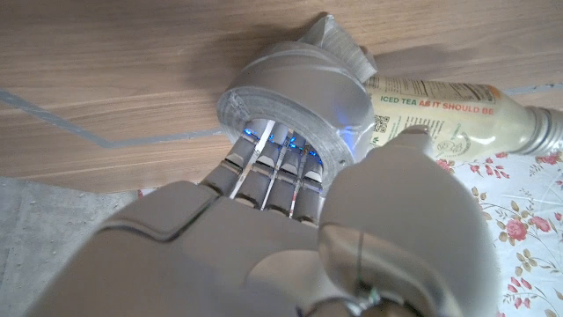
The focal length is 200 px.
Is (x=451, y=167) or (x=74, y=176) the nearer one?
(x=74, y=176)

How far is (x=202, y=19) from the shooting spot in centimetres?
14.1

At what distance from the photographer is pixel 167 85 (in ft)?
0.640

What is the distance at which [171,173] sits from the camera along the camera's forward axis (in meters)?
0.437

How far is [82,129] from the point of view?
243mm

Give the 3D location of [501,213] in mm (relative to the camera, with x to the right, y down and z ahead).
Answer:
(569, 117, 513)

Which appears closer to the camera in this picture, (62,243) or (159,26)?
(159,26)

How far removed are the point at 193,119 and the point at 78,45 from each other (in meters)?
0.118

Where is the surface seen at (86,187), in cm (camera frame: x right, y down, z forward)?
(-46.0, 4.9, 45.3)

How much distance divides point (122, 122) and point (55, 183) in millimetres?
324

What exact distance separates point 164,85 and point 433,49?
27.2 centimetres

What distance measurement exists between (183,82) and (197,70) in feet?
0.074

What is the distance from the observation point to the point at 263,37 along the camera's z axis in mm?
161

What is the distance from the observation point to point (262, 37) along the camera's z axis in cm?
16.1

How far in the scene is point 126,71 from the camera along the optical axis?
174 millimetres

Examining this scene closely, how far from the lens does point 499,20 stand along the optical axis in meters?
0.177

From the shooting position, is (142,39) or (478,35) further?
(478,35)
